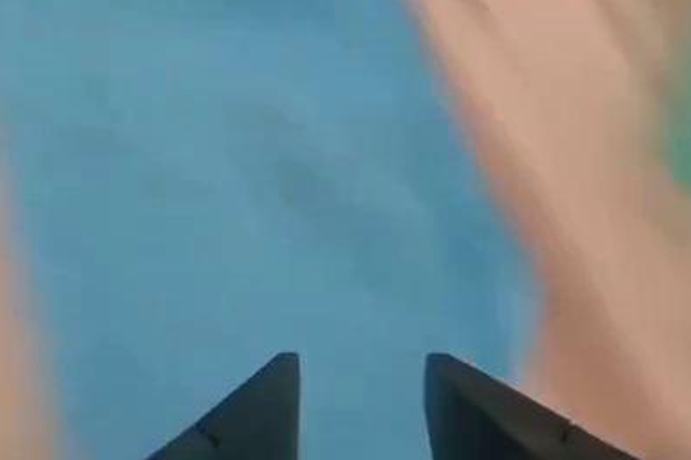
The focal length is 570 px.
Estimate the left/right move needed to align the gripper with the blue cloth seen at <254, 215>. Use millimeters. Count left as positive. 28
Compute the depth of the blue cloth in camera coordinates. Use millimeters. 184
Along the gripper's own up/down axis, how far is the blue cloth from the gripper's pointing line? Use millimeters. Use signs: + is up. 9
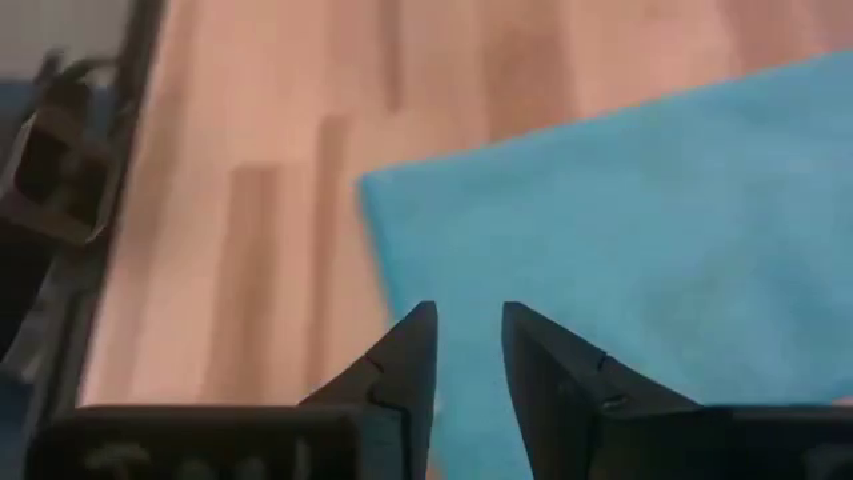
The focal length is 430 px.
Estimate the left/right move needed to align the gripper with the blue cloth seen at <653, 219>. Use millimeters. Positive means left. -91
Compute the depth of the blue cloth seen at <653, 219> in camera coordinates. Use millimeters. 195
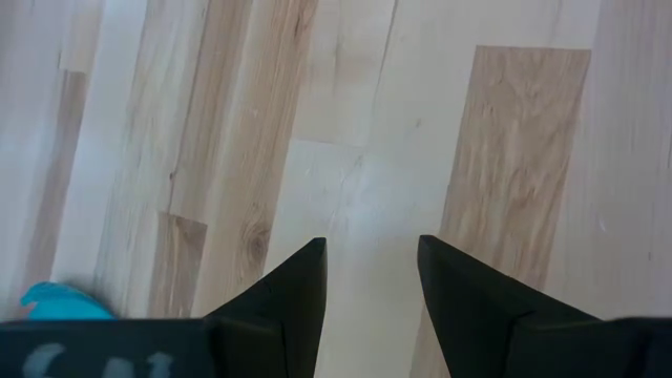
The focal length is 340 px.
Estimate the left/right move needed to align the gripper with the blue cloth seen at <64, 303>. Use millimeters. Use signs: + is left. 188
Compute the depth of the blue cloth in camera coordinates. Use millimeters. 218
